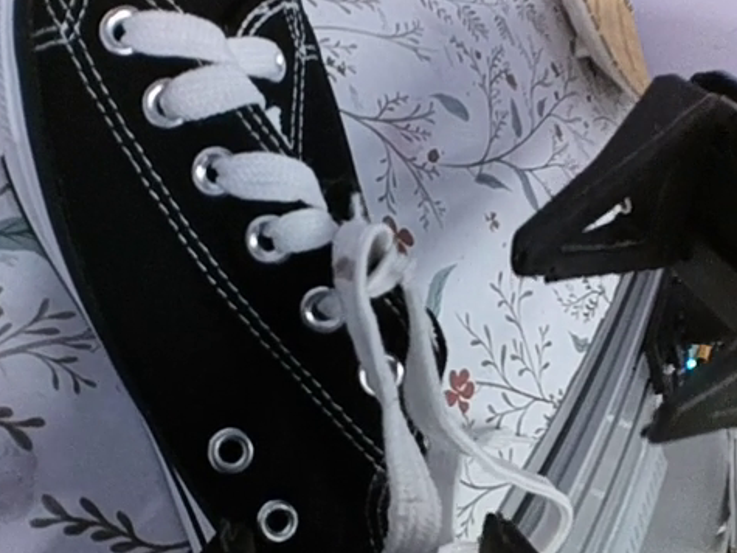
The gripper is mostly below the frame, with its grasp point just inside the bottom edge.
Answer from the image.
What side-to-side motion aligns the claw with the shoe @ (169,139)?
Answer:
1.5 inches left.
Along the approach direction, how far is the shoe @ (169,139) past the fingertips?
Answer:
Roughly 1.2 inches.
In the gripper frame, how far must I translate up or down so I'm aligned with the shoe @ (169,139)?
Answer:
Around 2.8 inches up, I think.
